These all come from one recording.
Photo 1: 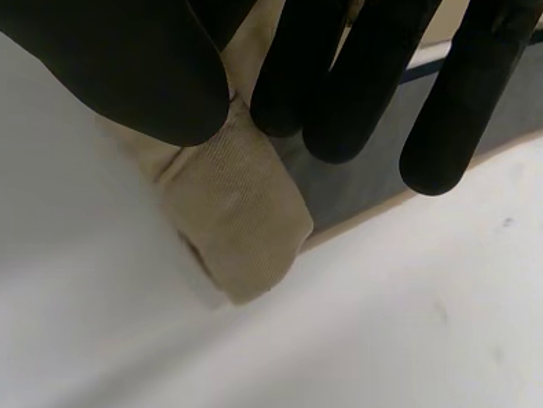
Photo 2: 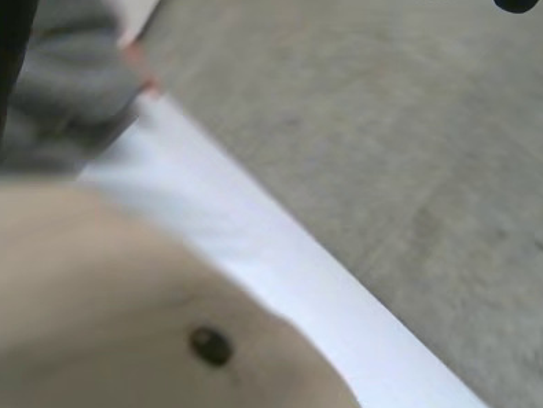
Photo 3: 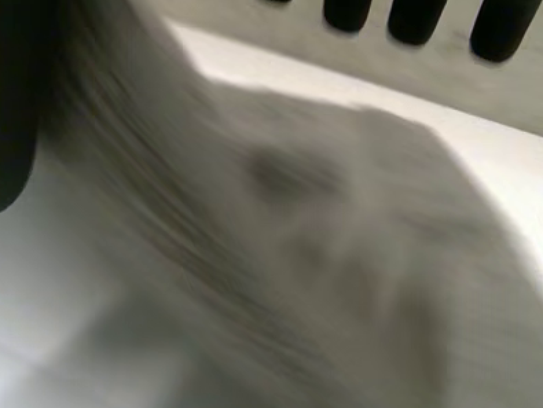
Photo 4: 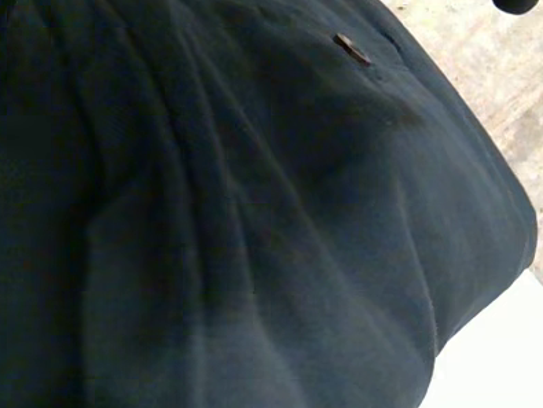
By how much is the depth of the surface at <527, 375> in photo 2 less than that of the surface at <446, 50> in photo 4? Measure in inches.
4.7
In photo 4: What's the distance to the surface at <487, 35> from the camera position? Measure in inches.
26.2
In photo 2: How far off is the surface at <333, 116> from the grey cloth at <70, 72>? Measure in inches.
15.5
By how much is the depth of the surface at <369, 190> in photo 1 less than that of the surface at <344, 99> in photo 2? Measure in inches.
20.1
